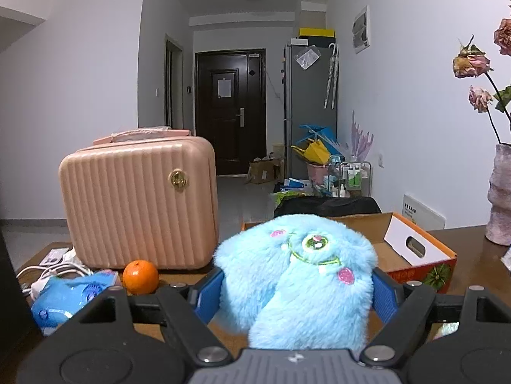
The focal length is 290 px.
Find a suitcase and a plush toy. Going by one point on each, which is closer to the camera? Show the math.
Suitcase: at (140, 201), depth ≈ 42.6 cm
Plush toy: at (295, 281), depth ≈ 12.3 cm
Comparison: 12.3 < 42.6
Answer: plush toy
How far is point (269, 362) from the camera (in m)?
0.057
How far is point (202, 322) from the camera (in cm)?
7.5
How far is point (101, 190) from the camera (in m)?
0.408
